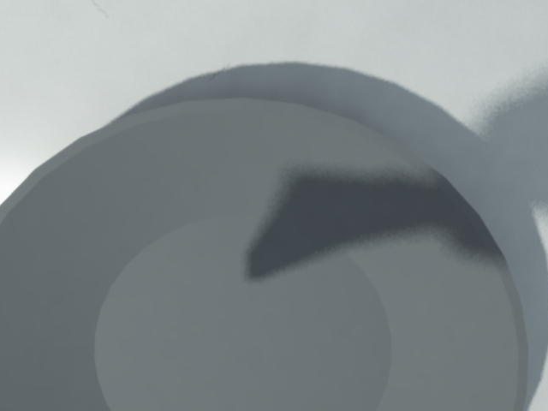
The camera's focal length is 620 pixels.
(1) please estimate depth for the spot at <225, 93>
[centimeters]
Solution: Depth: 18.8 cm.
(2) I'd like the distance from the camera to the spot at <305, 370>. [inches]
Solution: That's 8.2 in.
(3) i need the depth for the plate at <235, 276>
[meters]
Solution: Depth: 0.199 m.
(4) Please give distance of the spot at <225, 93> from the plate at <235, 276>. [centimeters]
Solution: Close to 5.7 cm.
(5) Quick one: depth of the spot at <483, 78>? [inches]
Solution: 7.4 in, roughly.
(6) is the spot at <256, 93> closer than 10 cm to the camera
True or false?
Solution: false
